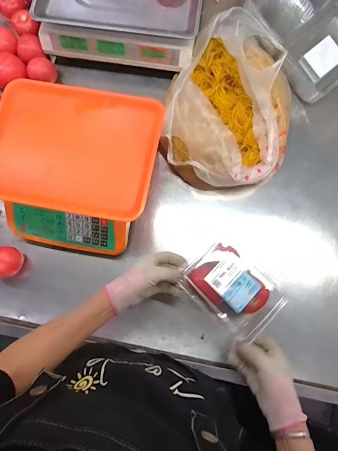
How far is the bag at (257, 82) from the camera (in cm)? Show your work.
Opposite edges: (230, 8), (230, 187)
Actual size ≈ 36.4 cm
Size in the image = 187 - 8 = 179 px
Focal length ≈ 300 px
Depth = focal length * actual size / size in the image = 300 * 36.4 / 179 = 61.0 cm
